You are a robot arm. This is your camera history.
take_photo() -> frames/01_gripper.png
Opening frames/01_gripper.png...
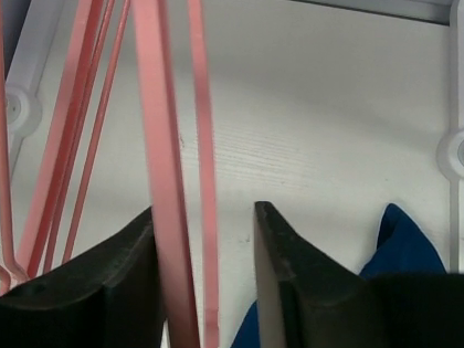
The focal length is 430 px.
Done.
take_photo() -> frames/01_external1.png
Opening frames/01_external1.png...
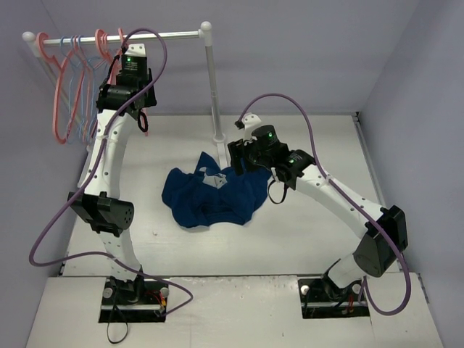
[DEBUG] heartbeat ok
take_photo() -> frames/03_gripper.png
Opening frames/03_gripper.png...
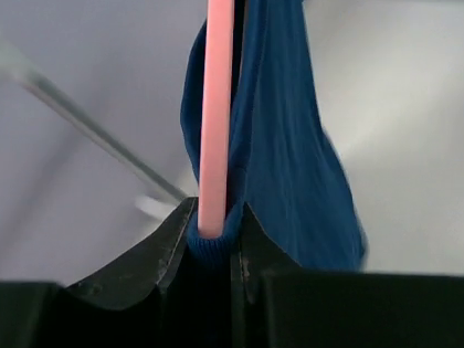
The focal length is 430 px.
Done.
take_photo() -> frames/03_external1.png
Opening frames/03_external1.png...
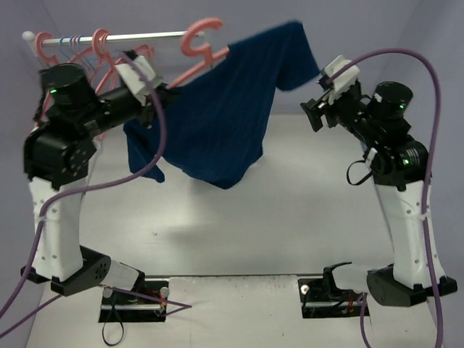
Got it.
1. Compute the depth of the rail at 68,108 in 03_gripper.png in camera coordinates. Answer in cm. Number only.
43.0
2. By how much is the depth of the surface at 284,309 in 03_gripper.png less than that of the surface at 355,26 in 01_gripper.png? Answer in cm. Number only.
46.3
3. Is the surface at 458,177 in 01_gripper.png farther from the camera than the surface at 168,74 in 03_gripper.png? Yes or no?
no
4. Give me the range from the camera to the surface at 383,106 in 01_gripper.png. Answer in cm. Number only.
48.4
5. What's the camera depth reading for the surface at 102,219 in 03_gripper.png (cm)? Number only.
75.4
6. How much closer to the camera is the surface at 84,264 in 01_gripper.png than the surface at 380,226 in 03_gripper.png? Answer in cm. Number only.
59.6
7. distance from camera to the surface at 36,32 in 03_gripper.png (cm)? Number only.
57.2
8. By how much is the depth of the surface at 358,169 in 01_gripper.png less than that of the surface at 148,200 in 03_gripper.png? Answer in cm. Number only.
34.0
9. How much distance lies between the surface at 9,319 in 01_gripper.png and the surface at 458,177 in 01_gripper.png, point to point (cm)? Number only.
48.2
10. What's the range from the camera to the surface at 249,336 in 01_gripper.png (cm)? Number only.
45.1
